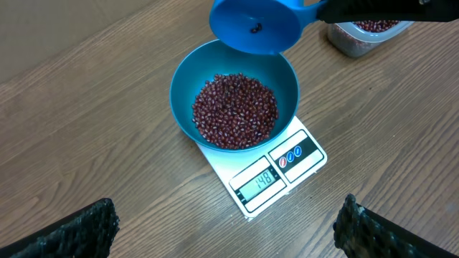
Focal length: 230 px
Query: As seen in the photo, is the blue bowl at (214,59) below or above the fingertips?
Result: Above.
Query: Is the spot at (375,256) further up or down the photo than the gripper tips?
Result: Down.
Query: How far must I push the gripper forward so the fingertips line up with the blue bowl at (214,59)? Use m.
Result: 0.290 metres.
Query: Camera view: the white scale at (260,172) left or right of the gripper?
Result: Right.
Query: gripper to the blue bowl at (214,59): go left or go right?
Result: Left.
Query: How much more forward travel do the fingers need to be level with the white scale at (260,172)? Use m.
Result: 0.210 metres.
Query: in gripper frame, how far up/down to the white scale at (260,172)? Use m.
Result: 0.135 metres down.
